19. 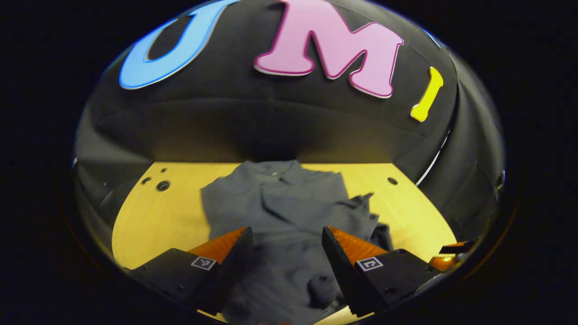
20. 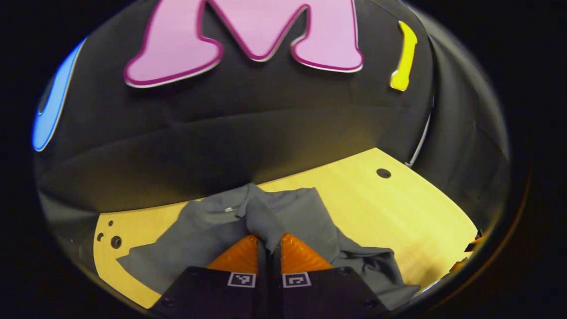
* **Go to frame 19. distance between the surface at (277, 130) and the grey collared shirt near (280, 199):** 206mm
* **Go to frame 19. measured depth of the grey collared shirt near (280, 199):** 363mm
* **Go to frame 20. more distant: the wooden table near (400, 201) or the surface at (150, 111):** The wooden table near (400, 201)
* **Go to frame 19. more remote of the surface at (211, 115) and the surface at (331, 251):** The surface at (211, 115)
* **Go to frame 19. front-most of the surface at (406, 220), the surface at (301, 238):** The surface at (301, 238)
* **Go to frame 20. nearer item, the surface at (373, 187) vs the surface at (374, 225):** The surface at (374, 225)
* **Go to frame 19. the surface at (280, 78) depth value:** 252mm
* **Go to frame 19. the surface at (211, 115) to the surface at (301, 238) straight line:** 376mm
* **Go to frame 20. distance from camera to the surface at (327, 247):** 250mm
